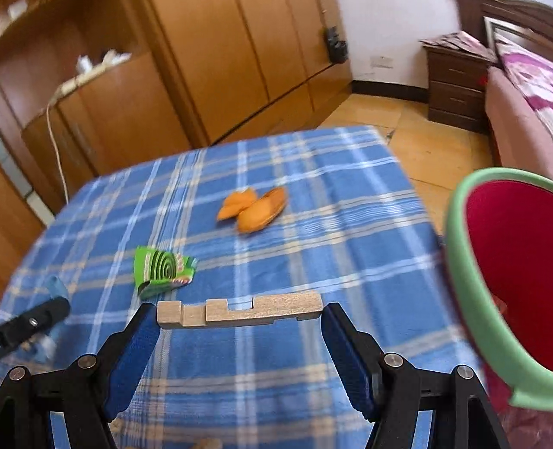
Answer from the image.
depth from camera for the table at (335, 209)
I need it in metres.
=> 0.260
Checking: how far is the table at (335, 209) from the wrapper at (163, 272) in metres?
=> 0.178
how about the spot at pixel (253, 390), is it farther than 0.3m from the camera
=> No
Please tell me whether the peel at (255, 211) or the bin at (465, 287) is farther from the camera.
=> peel
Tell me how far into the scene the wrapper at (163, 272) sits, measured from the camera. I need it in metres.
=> 0.234
